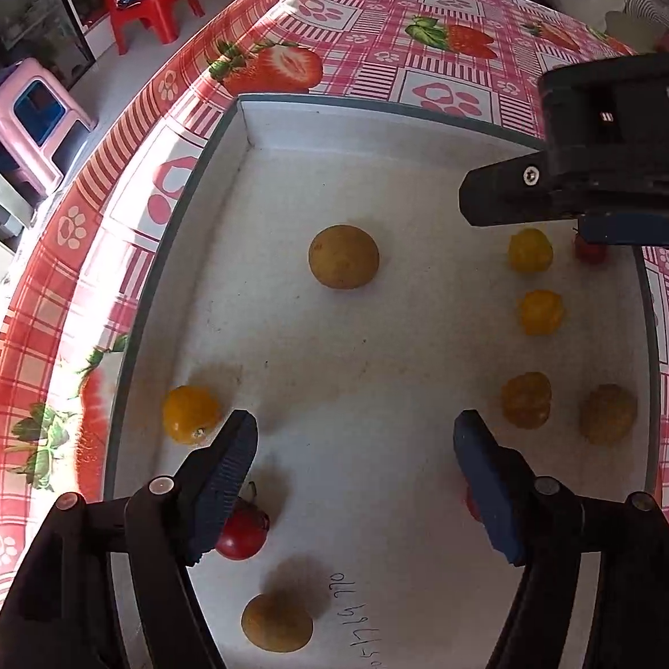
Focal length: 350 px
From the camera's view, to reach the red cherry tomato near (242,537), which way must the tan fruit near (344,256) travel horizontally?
Left
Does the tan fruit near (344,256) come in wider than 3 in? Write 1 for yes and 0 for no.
0
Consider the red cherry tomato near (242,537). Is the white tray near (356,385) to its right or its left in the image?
Right
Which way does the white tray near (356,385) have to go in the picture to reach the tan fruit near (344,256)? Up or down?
Up
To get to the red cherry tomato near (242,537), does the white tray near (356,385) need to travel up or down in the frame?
Down
